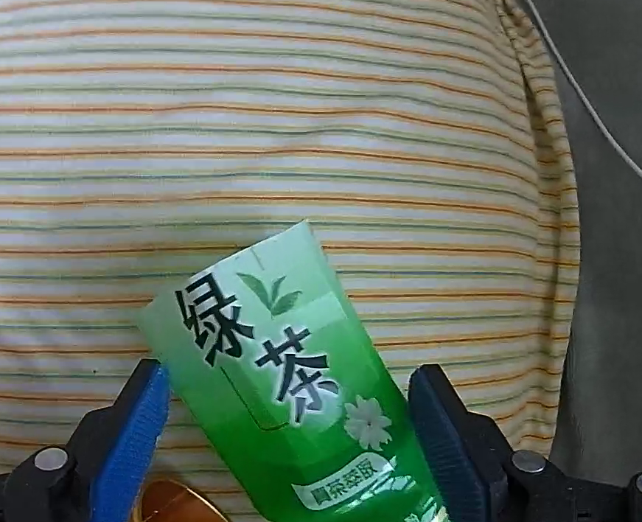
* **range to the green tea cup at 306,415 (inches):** 4
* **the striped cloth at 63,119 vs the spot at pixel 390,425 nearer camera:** spot at pixel 390,425
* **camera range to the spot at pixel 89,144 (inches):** 6
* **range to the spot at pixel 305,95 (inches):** 7
